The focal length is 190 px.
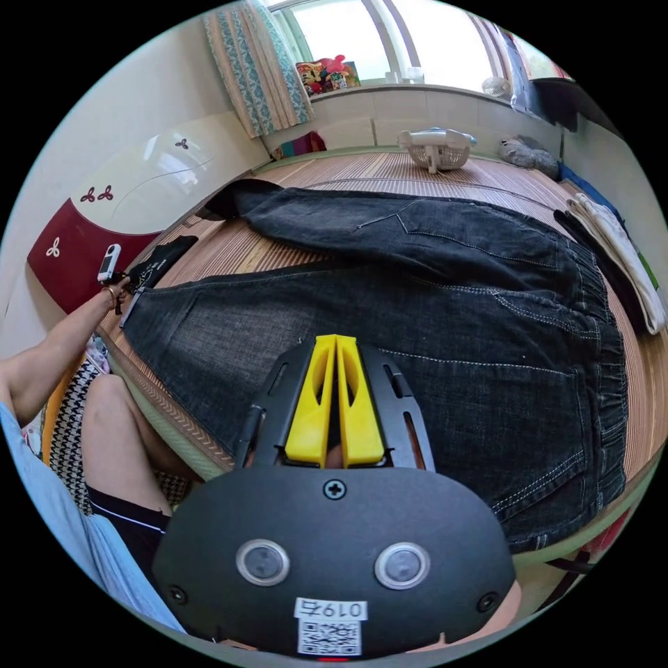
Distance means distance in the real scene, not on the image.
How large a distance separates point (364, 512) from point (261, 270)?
36.4 cm

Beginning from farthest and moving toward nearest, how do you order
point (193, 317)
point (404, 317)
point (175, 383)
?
point (193, 317) > point (175, 383) > point (404, 317)

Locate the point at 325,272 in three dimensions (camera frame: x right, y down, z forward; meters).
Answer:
(-0.014, -0.096, 0.276)

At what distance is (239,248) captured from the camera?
399 millimetres

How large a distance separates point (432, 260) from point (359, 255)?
0.318ft

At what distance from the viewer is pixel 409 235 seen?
26.3cm

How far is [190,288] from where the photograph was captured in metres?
0.363

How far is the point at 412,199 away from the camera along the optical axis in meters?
0.345

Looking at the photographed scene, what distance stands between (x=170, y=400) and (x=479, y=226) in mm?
601

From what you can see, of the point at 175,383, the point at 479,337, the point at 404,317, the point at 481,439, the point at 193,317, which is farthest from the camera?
the point at 193,317

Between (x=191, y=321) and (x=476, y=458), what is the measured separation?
1.482ft

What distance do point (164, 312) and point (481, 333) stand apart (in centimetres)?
59.5

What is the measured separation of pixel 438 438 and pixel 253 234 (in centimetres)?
52.4

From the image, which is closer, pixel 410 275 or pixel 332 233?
pixel 410 275

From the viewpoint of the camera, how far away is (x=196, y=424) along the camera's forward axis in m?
0.214

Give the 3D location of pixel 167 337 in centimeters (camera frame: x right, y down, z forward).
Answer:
(-34.0, 0.0, 30.7)

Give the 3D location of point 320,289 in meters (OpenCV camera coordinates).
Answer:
(-0.020, -0.066, 0.262)

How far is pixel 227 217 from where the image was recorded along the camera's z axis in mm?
533

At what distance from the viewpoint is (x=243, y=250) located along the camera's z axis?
0.385m

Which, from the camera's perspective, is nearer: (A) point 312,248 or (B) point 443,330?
(B) point 443,330

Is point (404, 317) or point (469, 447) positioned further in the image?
point (404, 317)

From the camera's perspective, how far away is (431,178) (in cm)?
46.2

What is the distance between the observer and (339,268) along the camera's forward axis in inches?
10.73
